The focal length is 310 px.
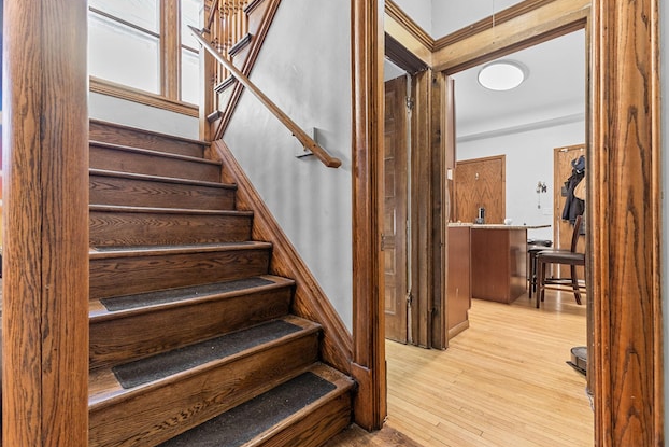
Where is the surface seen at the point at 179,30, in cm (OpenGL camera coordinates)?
(-168, 209, -340)

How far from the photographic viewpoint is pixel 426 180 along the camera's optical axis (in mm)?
2223

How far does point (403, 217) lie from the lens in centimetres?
232

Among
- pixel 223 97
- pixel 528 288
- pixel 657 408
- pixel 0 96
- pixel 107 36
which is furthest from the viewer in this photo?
pixel 528 288

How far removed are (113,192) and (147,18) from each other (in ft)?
8.59

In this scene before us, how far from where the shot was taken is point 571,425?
1400 mm

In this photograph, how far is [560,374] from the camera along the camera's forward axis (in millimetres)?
1863

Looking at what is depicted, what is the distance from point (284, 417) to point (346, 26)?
1.71 m

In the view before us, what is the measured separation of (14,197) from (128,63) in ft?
10.9

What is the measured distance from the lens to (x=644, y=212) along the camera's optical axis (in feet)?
2.07

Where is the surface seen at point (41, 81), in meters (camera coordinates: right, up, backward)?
(-0.55, 0.27, -0.59)

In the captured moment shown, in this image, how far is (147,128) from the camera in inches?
123

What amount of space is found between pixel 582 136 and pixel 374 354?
5.05 meters

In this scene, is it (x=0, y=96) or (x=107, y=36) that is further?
(x=107, y=36)

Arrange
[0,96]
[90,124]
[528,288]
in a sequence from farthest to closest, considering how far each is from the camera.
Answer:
[528,288], [90,124], [0,96]

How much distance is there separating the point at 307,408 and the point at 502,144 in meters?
5.45

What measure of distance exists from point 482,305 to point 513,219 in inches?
101

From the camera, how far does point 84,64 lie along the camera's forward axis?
0.66 metres

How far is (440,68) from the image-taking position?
2227 mm

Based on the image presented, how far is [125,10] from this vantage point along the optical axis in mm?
3149

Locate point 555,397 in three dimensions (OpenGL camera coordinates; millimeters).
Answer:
(1149, -906, -1620)

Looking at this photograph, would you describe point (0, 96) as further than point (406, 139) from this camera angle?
No

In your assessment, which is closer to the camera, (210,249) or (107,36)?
(210,249)
